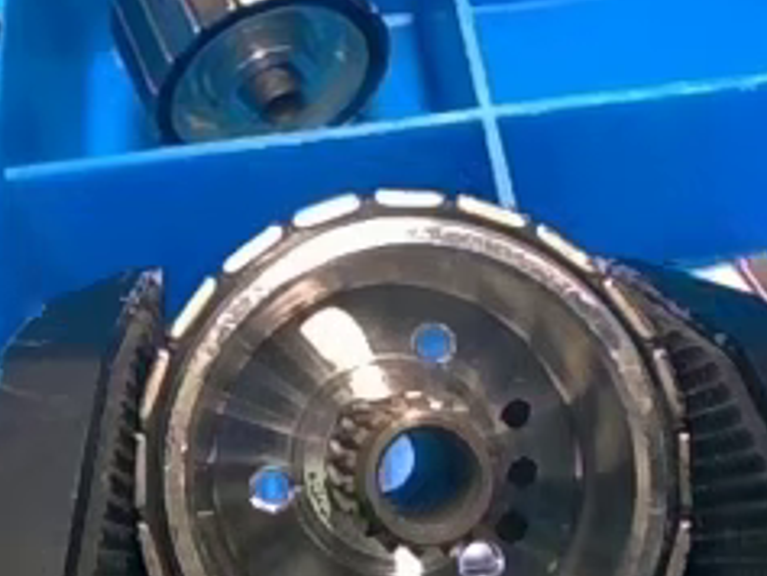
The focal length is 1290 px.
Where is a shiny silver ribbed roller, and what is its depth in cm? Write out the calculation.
Pixel: (244, 30)
Edge pixels: (114, 33), (371, 3)
Size in the image = sqrt((371 - 114)**2 + (33 - 3)**2) = 259 px
Real size ~ 3.4 cm
Depth = focal length * real size / size in the image = 1290 * 3.4 / 259 = 16.9 cm
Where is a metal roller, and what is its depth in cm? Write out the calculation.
Pixel: (419, 454)
Edge pixels: (144, 478), (684, 478)
Size in the image = 684 - 144 = 540 px
Real size ~ 3.3 cm
Depth = focal length * real size / size in the image = 1290 * 3.3 / 540 = 7.9 cm
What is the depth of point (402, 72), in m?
0.189
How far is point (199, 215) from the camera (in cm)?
14.8
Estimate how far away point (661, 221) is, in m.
0.159
